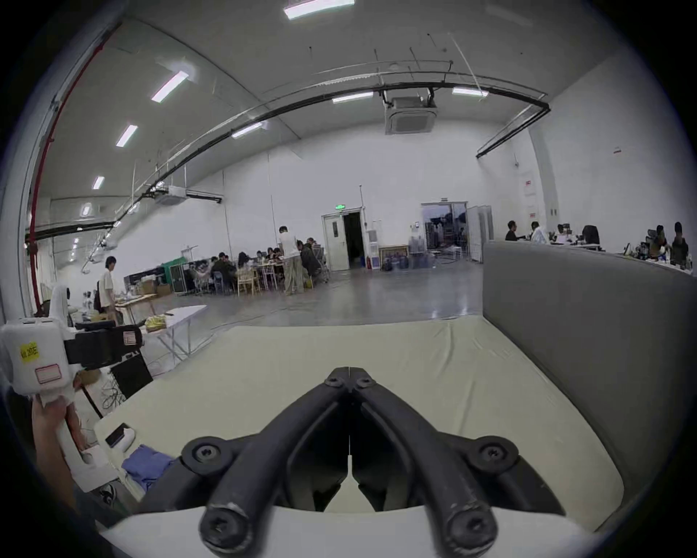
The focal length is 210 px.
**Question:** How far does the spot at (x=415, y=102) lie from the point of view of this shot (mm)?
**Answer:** Depth: 2650 millimeters.

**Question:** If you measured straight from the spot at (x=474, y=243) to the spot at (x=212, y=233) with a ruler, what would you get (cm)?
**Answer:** About 1054 centimeters, straight-line.

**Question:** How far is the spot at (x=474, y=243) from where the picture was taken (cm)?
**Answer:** The depth is 586 centimeters.

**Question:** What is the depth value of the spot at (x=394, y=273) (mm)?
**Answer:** Its depth is about 6013 millimeters.

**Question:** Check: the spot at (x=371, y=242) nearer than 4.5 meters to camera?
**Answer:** no

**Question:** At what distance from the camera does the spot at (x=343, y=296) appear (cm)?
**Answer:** The depth is 418 centimeters.

